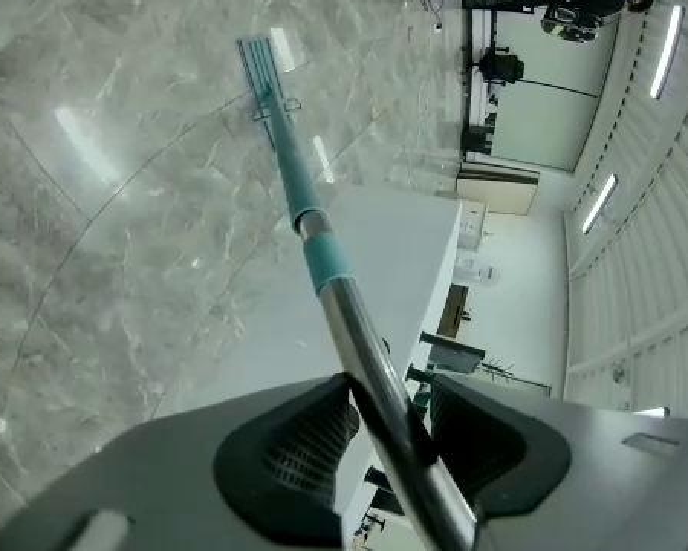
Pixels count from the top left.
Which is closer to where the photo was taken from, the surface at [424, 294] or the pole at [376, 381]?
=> the pole at [376, 381]
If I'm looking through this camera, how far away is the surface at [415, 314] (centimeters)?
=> approximately 66.3 cm
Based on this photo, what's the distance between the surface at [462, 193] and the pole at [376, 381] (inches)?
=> approximately 223.0 in
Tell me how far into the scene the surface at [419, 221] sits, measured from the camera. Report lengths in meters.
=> approximately 0.850 m
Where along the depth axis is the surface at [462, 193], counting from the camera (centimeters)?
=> approximately 468.2 cm
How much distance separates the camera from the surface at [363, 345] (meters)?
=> approximately 0.104 m
